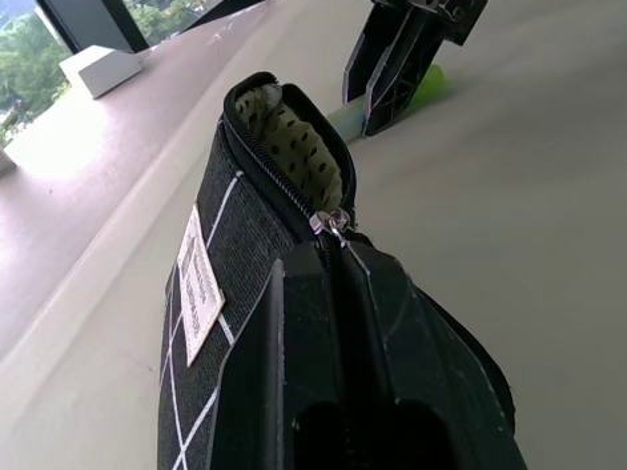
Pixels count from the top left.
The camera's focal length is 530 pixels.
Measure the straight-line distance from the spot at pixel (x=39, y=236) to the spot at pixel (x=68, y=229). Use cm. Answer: Straight line: 3.4 cm.
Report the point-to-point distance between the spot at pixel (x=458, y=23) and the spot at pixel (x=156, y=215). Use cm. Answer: roughly 21.3 cm
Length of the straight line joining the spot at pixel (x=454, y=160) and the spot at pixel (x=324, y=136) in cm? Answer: About 11.6 cm, straight-line.
